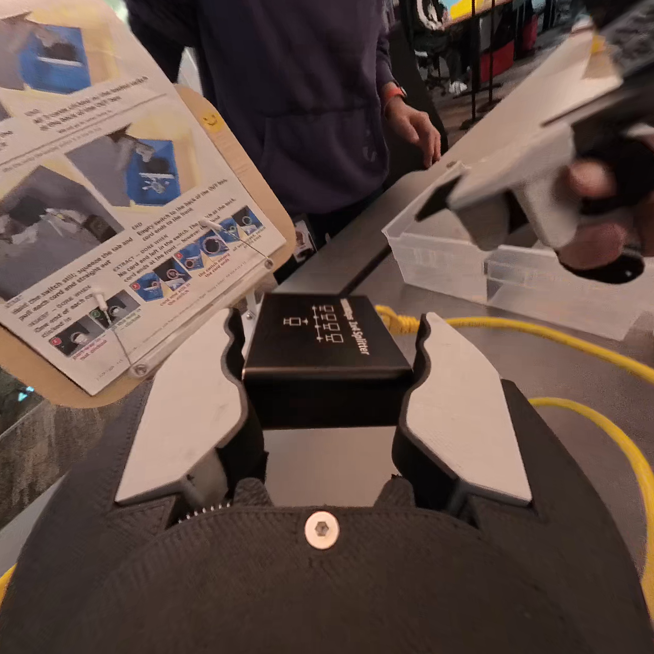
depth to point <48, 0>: 11.4 in
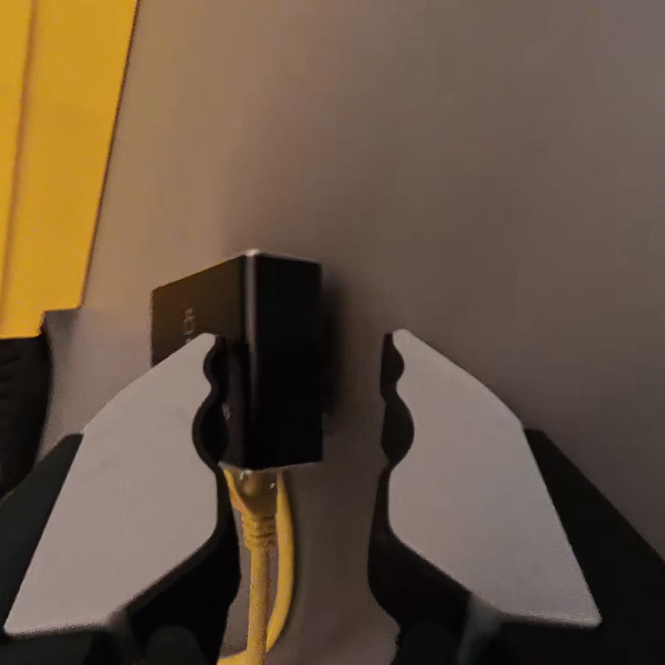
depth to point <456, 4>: 5.7 in
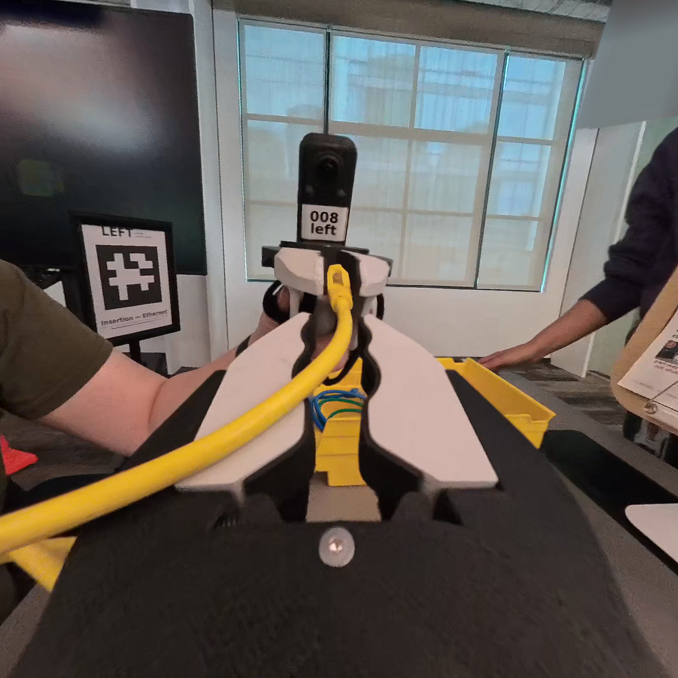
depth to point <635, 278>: 23.3 in
